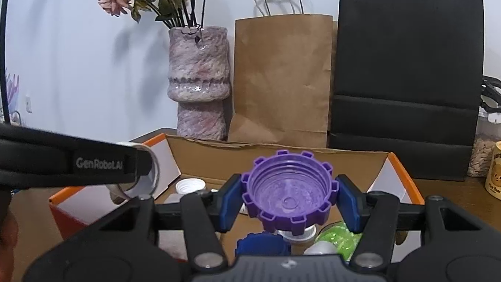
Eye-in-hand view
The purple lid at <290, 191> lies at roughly 14.4 cm from the camera.
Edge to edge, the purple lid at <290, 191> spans 4.7 cm.
